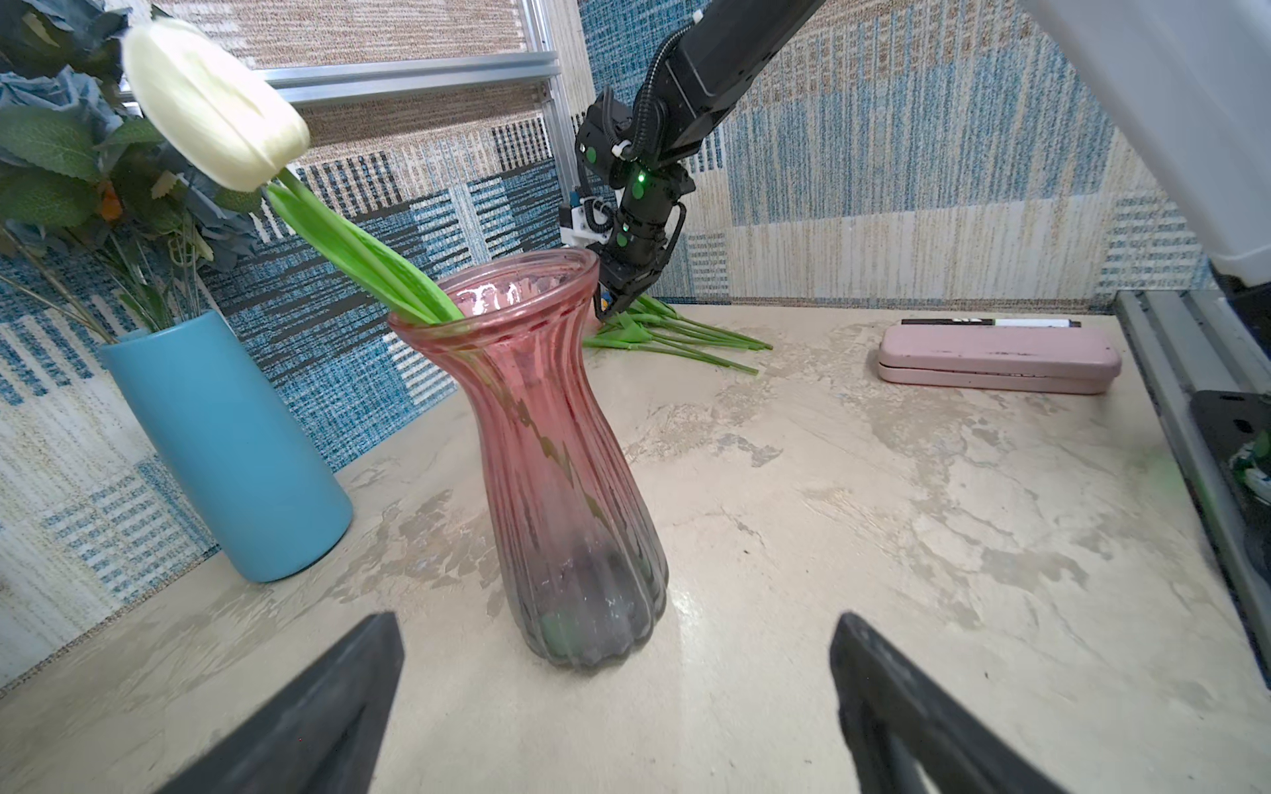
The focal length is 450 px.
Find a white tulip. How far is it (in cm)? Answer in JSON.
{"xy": [209, 103], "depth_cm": 13.5}
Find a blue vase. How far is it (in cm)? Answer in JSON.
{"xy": [262, 489], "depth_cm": 37.0}
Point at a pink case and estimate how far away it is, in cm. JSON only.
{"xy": [999, 356], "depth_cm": 39.2}
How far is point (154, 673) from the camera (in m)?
0.345
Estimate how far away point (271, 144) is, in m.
0.146
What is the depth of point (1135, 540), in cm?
26.1
